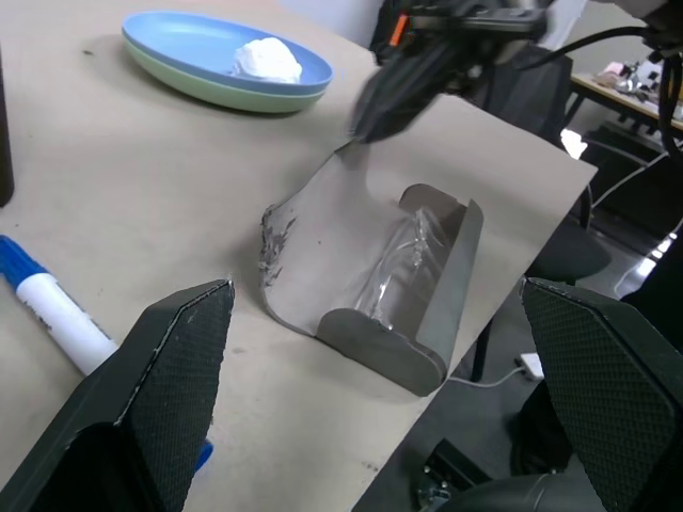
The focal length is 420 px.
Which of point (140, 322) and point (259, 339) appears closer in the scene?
point (140, 322)

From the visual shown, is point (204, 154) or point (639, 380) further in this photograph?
point (204, 154)

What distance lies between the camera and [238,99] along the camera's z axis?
1.009 feet

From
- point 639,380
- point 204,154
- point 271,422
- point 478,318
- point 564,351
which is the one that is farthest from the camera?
point 204,154

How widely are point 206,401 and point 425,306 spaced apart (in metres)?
0.128

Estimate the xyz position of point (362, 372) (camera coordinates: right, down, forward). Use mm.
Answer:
(8, 43, 159)

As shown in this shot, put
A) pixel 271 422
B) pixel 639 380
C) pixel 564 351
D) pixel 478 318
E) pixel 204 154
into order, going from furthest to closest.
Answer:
pixel 204 154 > pixel 478 318 > pixel 271 422 > pixel 564 351 > pixel 639 380

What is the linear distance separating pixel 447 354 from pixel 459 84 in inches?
5.69

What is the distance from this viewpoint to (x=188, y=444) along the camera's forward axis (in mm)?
75

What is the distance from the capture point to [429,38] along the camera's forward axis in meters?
0.213

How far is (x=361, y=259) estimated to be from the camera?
0.207 metres

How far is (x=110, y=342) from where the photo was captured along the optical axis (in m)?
0.130

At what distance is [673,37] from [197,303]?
328mm

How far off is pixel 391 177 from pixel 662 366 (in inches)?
9.46

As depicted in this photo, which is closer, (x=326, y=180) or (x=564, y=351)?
(x=564, y=351)

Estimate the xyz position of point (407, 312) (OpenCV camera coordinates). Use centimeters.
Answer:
(2.9, 2.4, 18.7)

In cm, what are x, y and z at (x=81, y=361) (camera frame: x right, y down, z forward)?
(-7.7, 3.1, 12.3)

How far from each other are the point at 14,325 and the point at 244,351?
7.3 cm

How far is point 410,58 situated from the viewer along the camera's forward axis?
215mm

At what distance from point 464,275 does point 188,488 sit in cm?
17.6

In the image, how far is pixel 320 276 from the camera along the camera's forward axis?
0.189 m

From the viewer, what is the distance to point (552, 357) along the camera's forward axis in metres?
0.088

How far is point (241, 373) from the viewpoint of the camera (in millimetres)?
142
